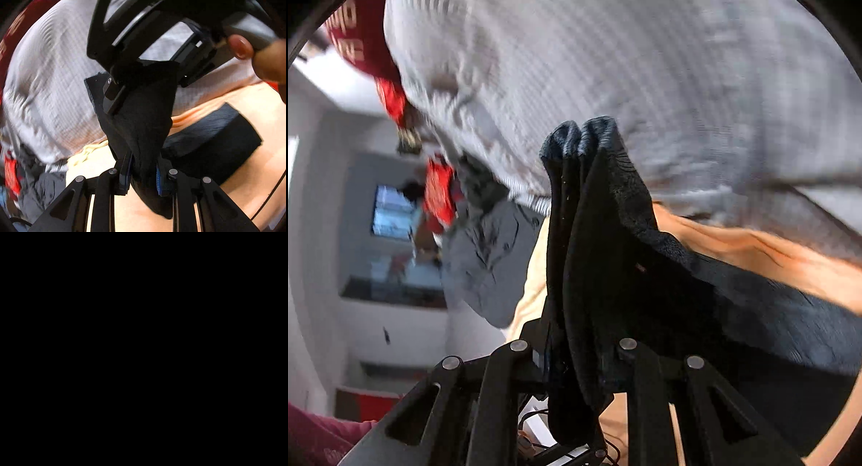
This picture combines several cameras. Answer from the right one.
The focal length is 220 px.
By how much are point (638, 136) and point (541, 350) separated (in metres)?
0.207

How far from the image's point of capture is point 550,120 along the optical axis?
0.854 ft

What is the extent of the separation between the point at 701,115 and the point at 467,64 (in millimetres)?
311

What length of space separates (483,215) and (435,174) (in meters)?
0.717

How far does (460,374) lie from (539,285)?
402 mm

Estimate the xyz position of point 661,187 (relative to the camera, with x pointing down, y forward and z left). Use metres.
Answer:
(-0.057, 0.258, -0.106)

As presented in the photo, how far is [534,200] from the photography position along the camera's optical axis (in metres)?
0.557

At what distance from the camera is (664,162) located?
21.6 centimetres

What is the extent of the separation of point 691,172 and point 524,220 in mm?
460

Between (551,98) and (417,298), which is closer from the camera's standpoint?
(551,98)

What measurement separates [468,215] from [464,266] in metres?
0.200

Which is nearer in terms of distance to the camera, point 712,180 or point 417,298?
point 712,180

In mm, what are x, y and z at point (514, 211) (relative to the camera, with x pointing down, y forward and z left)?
(-63, 634, 175)

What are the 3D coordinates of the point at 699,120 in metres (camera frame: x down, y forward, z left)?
(-0.091, 0.142, -0.099)

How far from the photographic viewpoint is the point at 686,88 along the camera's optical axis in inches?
4.96

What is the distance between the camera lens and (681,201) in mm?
256

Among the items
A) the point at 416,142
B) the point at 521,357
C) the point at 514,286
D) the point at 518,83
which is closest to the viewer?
the point at 521,357

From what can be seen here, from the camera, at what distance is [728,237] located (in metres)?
0.199

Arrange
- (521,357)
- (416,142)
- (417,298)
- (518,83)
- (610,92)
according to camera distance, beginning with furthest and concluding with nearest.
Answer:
(417,298) > (416,142) > (518,83) > (610,92) > (521,357)

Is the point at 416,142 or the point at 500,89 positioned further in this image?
the point at 416,142

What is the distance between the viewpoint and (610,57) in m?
0.138

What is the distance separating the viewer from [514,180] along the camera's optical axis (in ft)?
1.830

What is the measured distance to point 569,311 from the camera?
84mm
